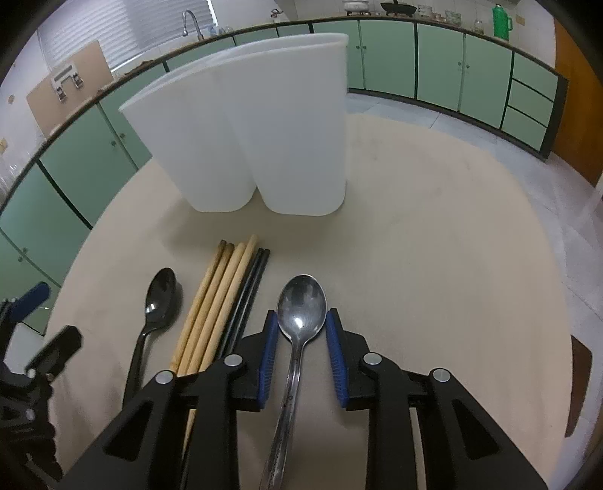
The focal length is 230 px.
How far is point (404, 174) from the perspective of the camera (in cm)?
19.4

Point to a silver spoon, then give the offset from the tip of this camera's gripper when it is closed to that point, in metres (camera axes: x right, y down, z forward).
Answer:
[299,320], offset (-0.002, 0.000, -0.001)

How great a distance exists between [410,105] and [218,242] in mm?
2008

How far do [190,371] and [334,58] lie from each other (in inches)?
7.48

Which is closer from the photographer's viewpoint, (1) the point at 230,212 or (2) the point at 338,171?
(2) the point at 338,171

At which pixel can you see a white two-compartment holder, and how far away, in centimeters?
[256, 147], 13.5 centimeters

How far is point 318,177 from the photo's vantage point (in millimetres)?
148

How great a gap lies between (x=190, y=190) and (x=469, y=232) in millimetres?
235

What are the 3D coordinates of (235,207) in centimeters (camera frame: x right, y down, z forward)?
(-5.8, -4.3, 19.7)

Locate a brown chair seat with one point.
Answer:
[578,380]

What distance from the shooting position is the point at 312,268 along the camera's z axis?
157 millimetres

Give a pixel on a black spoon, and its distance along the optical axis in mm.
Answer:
(160,301), 147 mm

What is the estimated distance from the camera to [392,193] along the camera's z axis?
0.18m

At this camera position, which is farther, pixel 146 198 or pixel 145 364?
pixel 146 198

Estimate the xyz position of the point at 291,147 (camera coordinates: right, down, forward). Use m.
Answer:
(-0.006, -0.065, 0.127)

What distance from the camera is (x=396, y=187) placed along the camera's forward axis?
0.19m

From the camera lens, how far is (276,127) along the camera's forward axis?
115mm

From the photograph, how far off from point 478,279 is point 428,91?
1.99m

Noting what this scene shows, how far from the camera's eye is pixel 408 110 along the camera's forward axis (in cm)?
139.2

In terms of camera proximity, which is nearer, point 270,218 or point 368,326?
point 368,326

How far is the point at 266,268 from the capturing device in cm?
16.3
